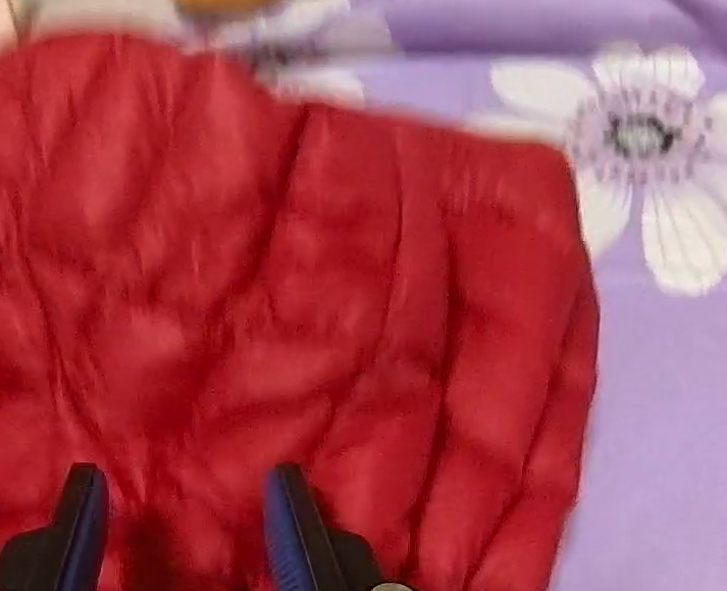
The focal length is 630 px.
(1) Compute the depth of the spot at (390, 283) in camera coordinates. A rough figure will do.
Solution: The distance between the lens and the spot at (390, 283) is 161 millimeters.
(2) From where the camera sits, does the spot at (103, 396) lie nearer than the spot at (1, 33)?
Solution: yes
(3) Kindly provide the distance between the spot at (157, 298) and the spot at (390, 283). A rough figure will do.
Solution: distance from the spot at (157, 298) to the spot at (390, 283) is roughly 58 millimeters
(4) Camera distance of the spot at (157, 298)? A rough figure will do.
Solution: Measured from the camera, the spot at (157, 298) is 142 millimeters away.
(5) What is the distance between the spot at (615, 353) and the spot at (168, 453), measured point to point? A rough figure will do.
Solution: The segment joining the spot at (615, 353) and the spot at (168, 453) has a length of 189 millimeters.
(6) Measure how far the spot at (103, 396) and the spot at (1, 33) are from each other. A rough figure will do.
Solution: The segment joining the spot at (103, 396) and the spot at (1, 33) has a length of 600 millimeters.
